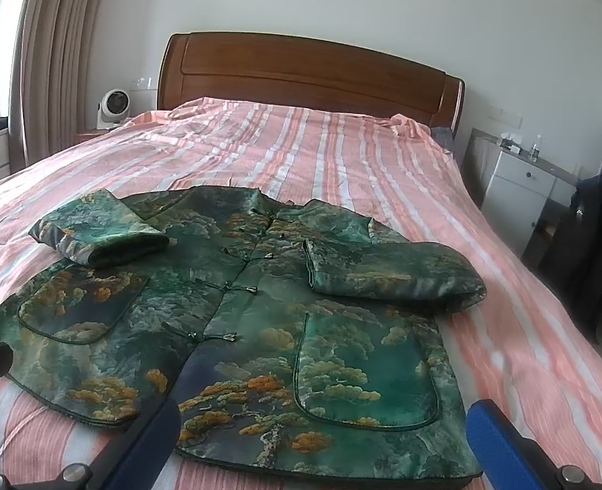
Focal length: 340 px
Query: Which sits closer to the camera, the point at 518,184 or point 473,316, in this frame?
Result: Going with point 473,316.
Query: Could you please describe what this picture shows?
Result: A green patterned jacket is laid out on a bed with a pink and white striped cover, with blue-padded gripper fingers at the lower edge of the view.
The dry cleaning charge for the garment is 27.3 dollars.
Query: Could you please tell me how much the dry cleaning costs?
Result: The dry cleaning costs 27.3 dollars.
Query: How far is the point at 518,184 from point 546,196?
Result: approx 22 cm
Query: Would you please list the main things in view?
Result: Jacket, bed, headboard, striped cover, fan, curtain, bedside cabinet, gripper fingers
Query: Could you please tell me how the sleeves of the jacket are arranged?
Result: Folded inward over the front
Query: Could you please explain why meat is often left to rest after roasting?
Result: Resting lets the juices settle back through the meat, so less is lost when it is carved.
